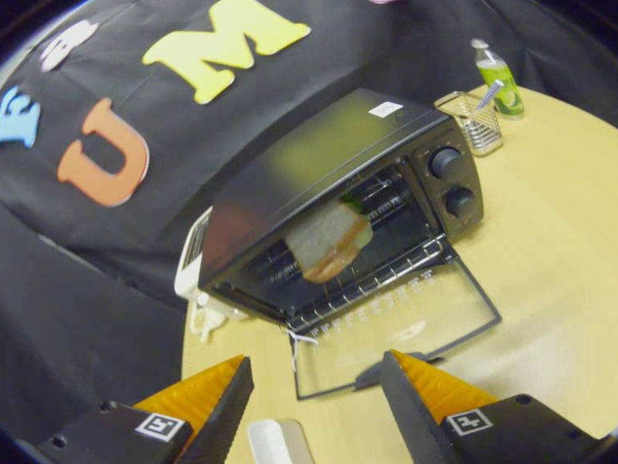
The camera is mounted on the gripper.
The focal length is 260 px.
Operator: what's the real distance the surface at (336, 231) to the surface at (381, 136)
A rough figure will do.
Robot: 14 centimeters.
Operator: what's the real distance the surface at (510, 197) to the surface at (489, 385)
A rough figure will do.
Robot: 30 centimeters.
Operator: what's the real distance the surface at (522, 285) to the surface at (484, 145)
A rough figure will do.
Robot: 30 centimeters.
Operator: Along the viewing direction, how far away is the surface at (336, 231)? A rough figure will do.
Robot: 31 centimeters.
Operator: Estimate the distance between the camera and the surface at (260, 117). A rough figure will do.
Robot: 61 centimeters.
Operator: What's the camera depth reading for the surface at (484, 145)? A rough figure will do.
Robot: 38 centimeters.
